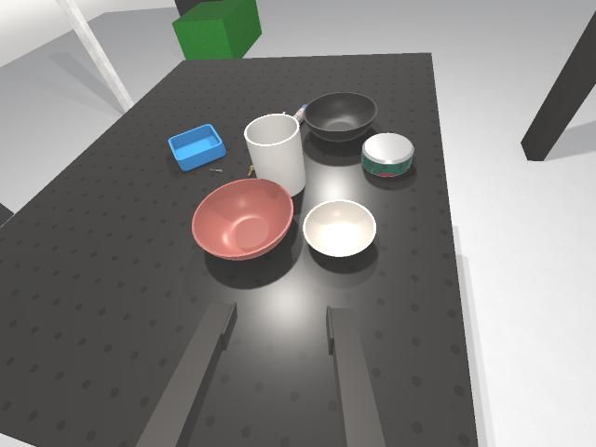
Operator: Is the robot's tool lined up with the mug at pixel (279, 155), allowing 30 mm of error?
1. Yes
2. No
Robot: 2. No
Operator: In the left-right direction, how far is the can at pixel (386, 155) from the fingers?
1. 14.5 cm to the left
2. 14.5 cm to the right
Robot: 2. 14.5 cm to the right
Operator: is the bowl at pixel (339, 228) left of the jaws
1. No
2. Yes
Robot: 1. No
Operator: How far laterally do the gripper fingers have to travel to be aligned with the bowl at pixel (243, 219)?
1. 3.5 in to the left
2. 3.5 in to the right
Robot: 1. 3.5 in to the left
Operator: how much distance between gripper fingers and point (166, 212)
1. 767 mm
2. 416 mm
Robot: 2. 416 mm
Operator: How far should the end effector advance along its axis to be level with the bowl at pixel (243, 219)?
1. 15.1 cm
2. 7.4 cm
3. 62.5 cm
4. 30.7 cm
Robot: 4. 30.7 cm
